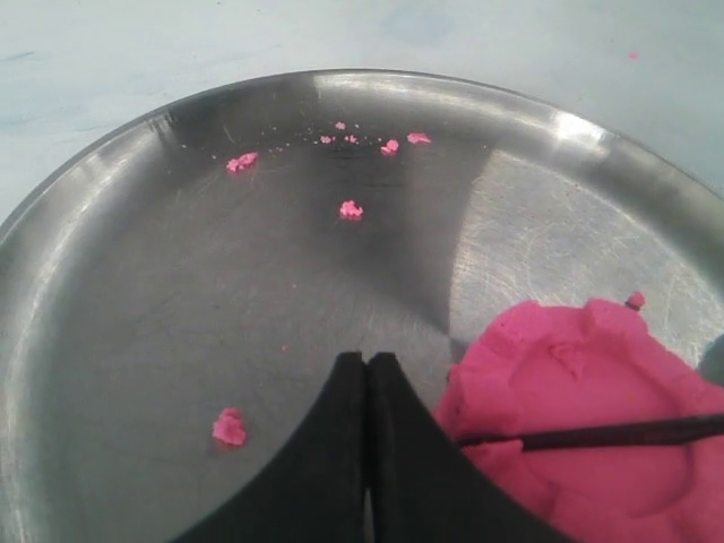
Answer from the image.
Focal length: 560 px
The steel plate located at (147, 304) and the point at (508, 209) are 5.3 inches apart.
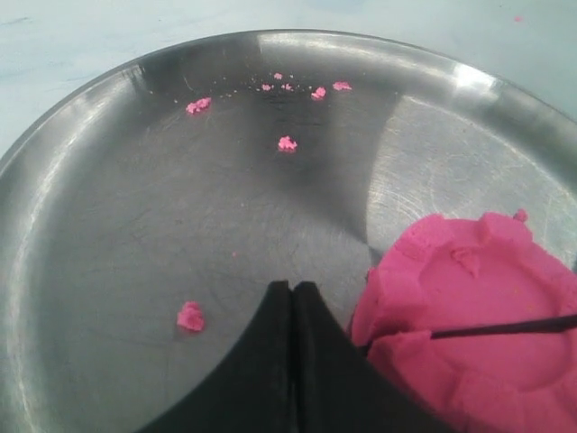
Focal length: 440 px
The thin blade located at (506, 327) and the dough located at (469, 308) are 0.4 inches apart.
